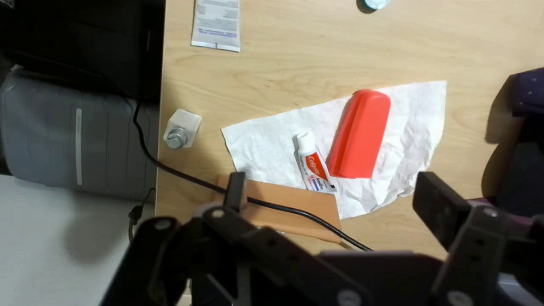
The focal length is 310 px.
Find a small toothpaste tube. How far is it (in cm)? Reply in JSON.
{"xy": [314, 165], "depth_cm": 41.4}
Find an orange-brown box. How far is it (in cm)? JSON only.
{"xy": [306, 199], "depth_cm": 42.3}
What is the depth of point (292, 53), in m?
0.36
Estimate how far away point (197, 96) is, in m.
0.37
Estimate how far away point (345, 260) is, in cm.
9.4
